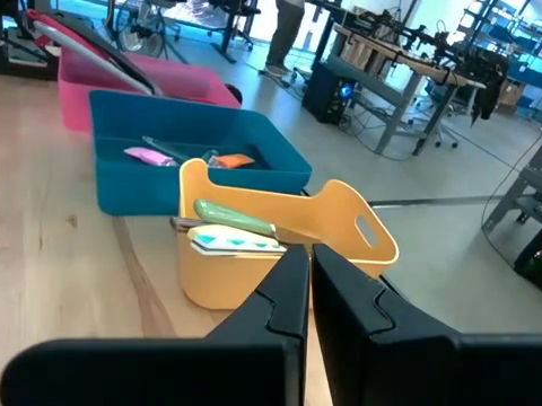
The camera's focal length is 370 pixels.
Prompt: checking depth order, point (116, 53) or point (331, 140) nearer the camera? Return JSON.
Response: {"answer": "point (116, 53)"}

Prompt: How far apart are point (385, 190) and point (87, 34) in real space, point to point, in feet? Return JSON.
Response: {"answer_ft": 8}

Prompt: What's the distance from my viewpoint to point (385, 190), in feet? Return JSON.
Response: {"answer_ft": 9}

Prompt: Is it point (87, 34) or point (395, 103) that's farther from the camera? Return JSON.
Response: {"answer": "point (395, 103)"}

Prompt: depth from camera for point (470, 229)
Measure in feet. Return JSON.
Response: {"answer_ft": 9}

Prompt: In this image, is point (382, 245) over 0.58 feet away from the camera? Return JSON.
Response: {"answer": true}

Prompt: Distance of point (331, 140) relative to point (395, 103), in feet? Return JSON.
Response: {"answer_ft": 2}

